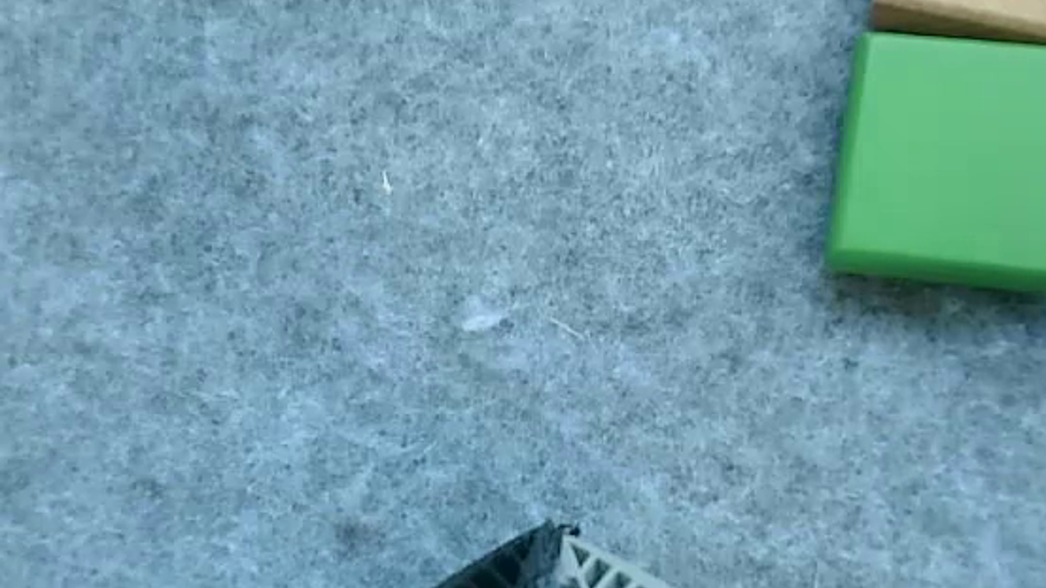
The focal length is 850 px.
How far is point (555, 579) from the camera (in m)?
0.117
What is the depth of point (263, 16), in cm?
14.7
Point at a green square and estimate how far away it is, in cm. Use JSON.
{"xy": [969, 154], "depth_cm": 12.2}
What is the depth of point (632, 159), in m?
0.137
